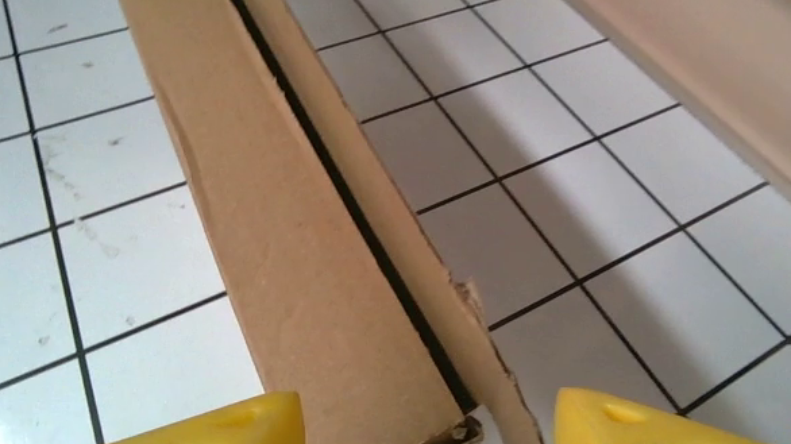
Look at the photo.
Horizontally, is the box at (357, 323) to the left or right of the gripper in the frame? left
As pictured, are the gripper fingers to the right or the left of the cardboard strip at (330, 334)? right
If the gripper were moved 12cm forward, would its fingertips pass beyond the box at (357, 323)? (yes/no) yes
